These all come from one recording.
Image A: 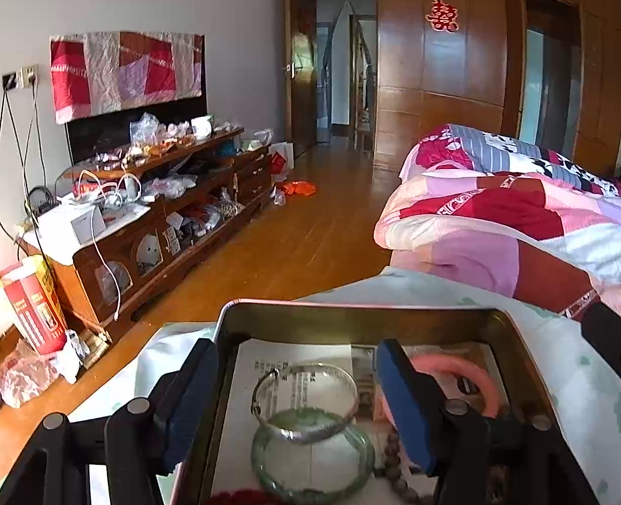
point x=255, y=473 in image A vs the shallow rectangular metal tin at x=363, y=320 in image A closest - point x=255, y=473 in image A
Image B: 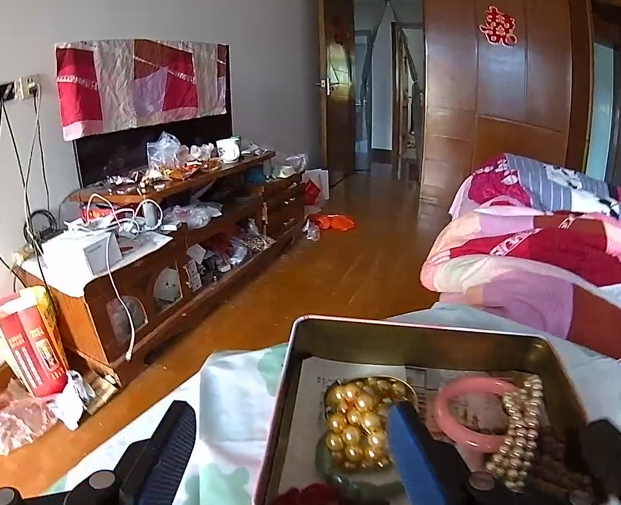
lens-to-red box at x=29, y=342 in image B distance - 856 mm
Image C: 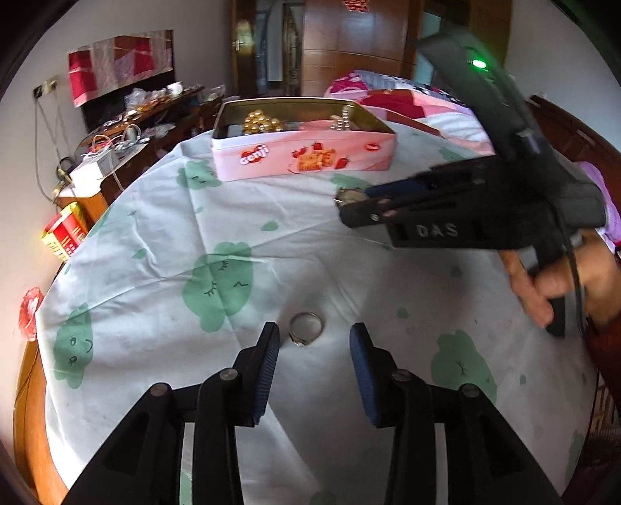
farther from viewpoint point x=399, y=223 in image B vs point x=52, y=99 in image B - point x=399, y=223 in image B
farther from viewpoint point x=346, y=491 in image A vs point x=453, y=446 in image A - point x=346, y=491 in image A
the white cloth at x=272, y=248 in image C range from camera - 165 mm
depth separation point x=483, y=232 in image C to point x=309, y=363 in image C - 36 mm
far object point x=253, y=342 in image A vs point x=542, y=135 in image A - point x=542, y=135 in image A
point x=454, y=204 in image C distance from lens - 93 mm
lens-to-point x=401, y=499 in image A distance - 125 mm
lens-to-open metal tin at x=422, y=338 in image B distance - 251 mm
